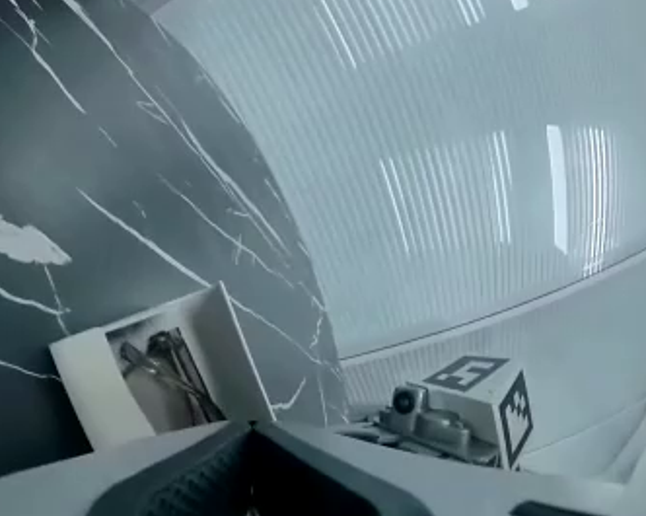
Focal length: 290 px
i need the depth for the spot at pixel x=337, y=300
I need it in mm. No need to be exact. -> Its depth is about 821 mm.
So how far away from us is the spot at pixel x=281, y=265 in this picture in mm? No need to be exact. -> 436 mm or so.
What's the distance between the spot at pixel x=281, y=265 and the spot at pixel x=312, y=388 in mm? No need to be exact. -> Roughly 182 mm in a straight line.
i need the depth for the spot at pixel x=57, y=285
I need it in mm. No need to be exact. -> Estimated at 86 mm.
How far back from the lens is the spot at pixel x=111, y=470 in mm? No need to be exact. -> Approximately 51 mm.
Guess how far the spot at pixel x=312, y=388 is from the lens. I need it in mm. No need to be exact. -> 382 mm or so.
